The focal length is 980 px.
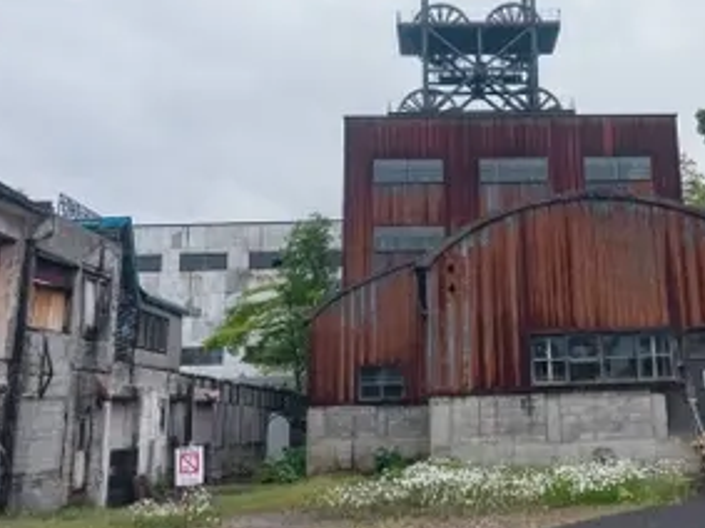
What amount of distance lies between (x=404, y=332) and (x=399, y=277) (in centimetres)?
181

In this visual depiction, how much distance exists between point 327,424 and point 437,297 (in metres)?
6.84

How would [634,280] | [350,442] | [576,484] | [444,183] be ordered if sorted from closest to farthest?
[576,484], [634,280], [350,442], [444,183]

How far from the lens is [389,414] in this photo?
3172cm

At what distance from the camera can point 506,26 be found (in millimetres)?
43547

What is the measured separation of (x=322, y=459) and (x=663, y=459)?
1141 centimetres

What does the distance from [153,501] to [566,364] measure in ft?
37.4

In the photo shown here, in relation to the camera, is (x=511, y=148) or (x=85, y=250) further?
(x=511, y=148)

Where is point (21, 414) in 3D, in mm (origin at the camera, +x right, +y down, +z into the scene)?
(-7690, 3435, 25102)

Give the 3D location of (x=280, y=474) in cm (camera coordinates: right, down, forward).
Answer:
(-215, 670, 3348)

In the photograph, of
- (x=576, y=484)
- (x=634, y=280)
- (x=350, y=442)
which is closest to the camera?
(x=576, y=484)

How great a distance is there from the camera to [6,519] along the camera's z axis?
78.3 feet

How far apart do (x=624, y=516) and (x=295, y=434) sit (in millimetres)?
26331

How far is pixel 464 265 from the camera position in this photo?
27.4 m

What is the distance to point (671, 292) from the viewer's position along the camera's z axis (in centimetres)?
2647

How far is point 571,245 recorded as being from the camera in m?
26.9

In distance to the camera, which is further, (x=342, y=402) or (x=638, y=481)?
(x=342, y=402)

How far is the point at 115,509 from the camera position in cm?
2666

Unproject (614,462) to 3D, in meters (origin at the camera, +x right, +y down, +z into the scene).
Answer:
(6.63, 4.92, 24.62)

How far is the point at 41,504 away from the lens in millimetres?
25671

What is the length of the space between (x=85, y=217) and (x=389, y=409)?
37.1ft

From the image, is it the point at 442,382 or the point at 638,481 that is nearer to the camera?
the point at 638,481

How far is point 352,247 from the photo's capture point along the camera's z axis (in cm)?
3875
